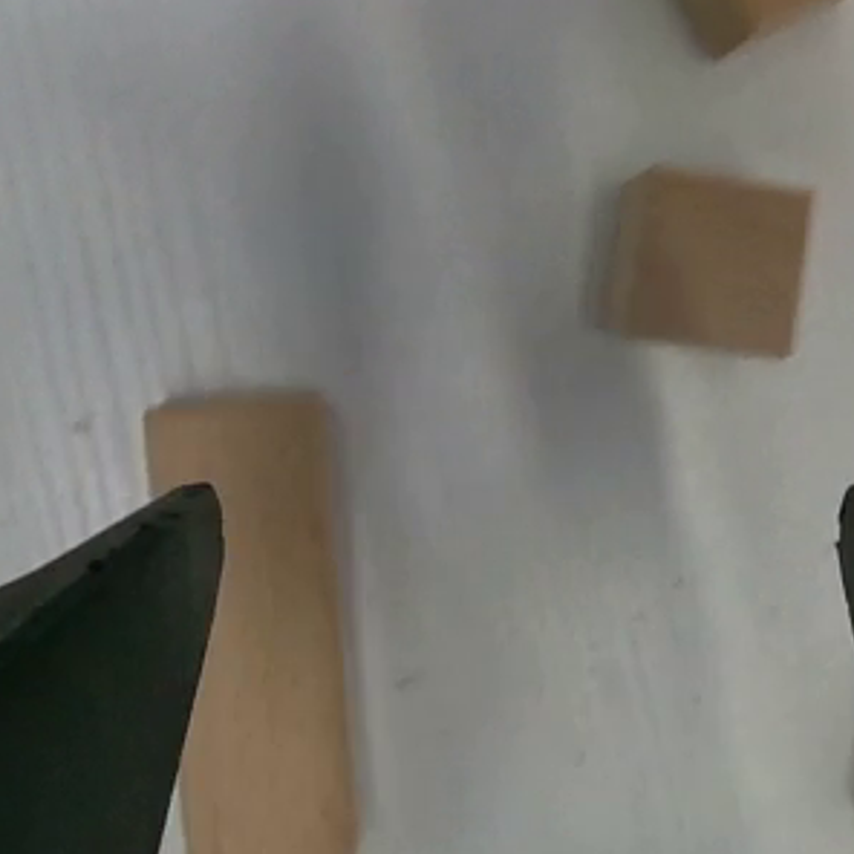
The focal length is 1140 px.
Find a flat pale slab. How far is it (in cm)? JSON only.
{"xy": [266, 630], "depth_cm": 20.2}
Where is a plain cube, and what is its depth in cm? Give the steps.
Position in the image: (708, 258)
Edges: (691, 345), (717, 177)
Size in the image = √((717 - 691)² + (345 - 177)²) = 170 px
True size ≈ 2.9 cm
Depth = focal length · true size / size in the image = 1140 · 2.9 / 170 = 19.4 cm
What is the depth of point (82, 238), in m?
0.211
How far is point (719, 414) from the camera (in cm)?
22.6
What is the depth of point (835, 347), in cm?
22.8
